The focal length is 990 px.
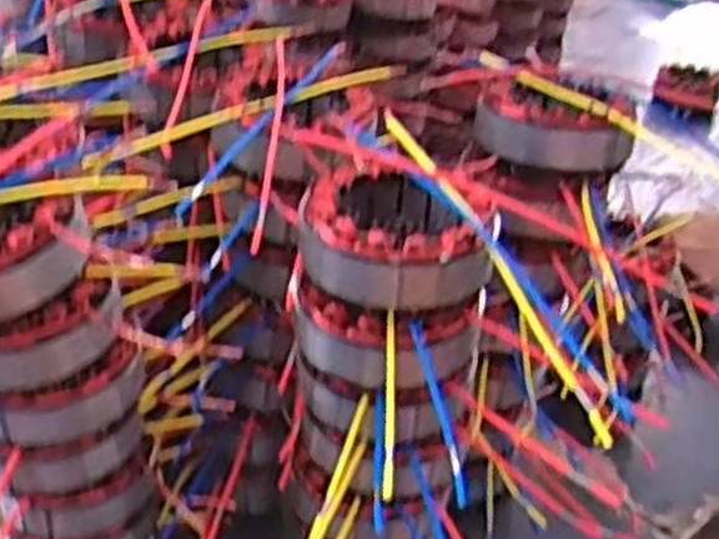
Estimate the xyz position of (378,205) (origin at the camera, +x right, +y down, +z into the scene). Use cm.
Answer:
(0.9, -3.0, 47.2)

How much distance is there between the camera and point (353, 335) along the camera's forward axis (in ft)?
1.411

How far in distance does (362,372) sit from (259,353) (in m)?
0.150

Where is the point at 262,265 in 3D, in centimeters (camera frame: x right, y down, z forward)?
(-5.3, -0.2, 54.5)

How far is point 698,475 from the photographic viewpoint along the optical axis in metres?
0.681

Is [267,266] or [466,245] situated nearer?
[466,245]

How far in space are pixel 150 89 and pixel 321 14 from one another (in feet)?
1.038

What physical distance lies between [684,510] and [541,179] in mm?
264

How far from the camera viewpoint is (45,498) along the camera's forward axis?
0.488 meters

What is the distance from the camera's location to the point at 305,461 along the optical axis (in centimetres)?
51.2

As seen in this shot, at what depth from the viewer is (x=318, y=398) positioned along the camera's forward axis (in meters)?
0.470

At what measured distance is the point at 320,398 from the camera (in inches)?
18.48

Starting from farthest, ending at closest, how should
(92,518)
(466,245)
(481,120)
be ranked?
(481,120) → (92,518) → (466,245)

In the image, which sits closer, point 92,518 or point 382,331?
point 382,331

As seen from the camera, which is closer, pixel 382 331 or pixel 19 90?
pixel 382 331

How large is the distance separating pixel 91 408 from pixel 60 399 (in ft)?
0.057

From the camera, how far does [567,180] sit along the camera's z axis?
54.6cm

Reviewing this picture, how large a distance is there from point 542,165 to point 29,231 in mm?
278

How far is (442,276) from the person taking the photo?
41.7 centimetres

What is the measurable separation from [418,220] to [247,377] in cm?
16.9

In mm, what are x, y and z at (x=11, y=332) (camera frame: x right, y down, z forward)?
(-146, 27, 414)

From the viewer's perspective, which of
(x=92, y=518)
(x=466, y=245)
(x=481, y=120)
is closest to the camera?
(x=466, y=245)

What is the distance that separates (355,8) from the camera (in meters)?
0.877
